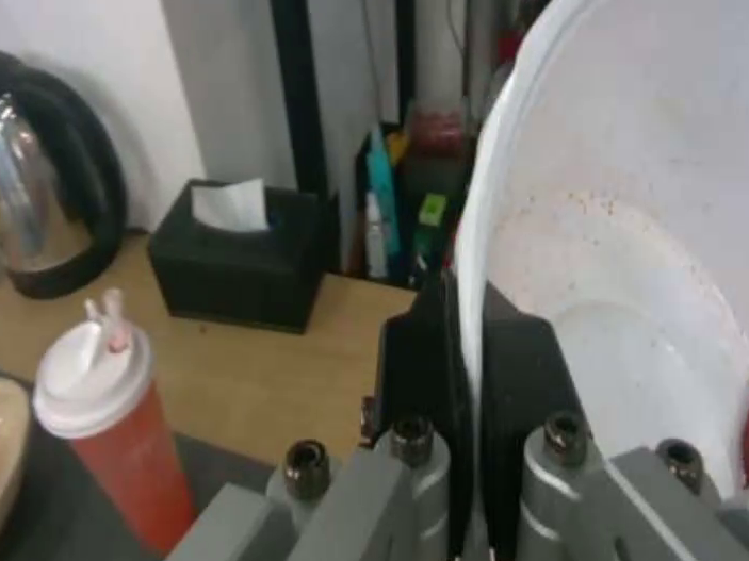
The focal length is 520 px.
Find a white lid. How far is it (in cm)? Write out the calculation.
Location: (91, 383)
Edge pixels: (55, 341), (127, 413)
Span in pixels = sqrt((127 - 55)^2 + (413 - 341)^2) = 102 px
Actual span ≈ 8.2 cm
Depth = focal length * actual span / span in pixels = 520 * 8.2 / 102 = 41.8 cm
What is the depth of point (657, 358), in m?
0.202
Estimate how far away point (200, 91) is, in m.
0.694
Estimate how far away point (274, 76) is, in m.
0.823
